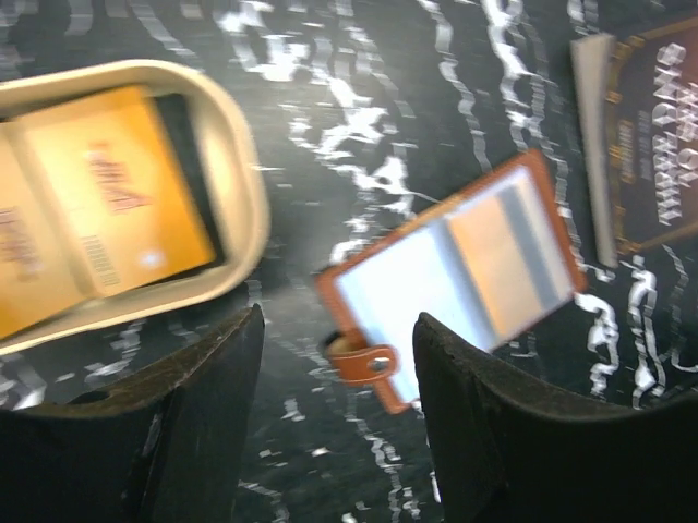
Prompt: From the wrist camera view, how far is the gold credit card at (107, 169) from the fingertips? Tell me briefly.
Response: 127 mm.

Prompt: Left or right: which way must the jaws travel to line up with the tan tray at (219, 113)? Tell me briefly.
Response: Left for the tan tray at (219, 113).

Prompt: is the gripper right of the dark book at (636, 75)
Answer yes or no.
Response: no

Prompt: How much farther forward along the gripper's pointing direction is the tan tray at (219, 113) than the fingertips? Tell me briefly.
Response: 88 mm or so.

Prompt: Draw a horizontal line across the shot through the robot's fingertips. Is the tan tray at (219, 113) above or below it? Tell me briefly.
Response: In the shot, the tan tray at (219, 113) is above the robot's fingertips.

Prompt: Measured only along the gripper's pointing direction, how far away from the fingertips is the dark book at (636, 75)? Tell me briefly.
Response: 168 mm ahead.

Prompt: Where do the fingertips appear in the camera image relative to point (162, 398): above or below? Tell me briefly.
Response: The fingertips appear above point (162, 398) in the camera image.

